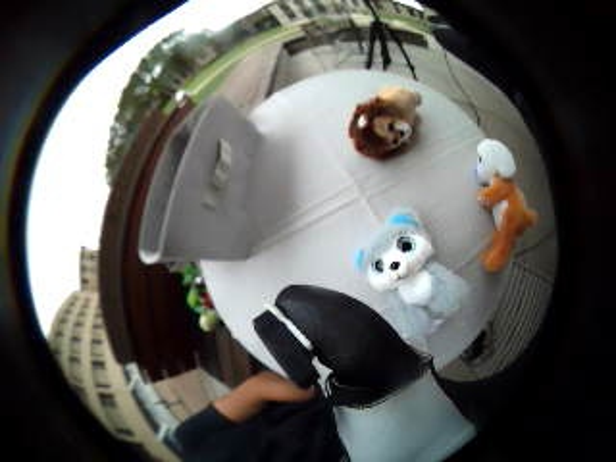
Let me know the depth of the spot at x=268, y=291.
0.250 m.
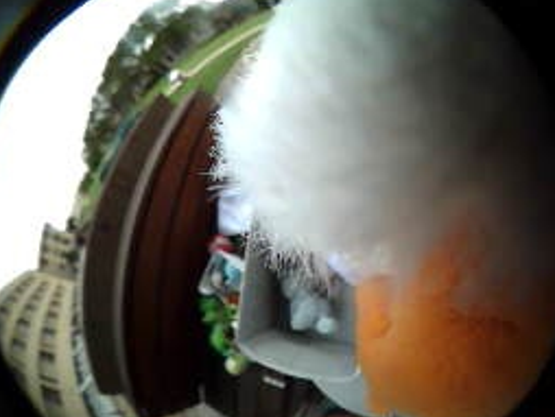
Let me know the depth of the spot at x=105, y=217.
0.687 m.
